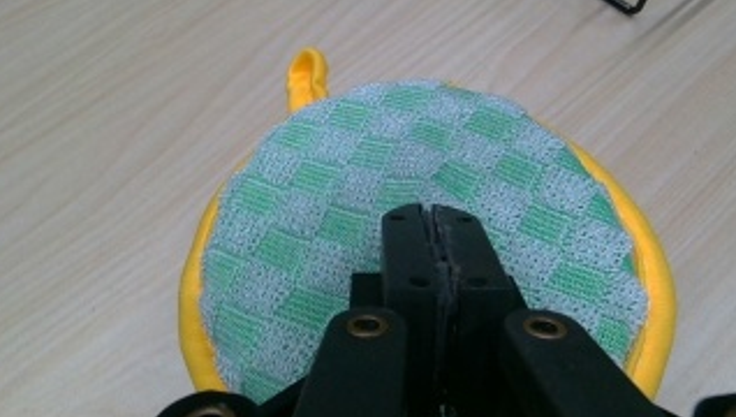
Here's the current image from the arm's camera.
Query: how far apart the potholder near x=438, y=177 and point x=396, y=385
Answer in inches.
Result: 4
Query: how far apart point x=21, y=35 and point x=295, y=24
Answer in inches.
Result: 7
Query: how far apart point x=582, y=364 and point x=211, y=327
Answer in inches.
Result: 4
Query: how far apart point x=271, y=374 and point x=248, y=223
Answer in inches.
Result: 2
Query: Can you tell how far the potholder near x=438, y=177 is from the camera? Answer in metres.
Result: 0.15
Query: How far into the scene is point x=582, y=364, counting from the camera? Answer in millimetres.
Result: 63
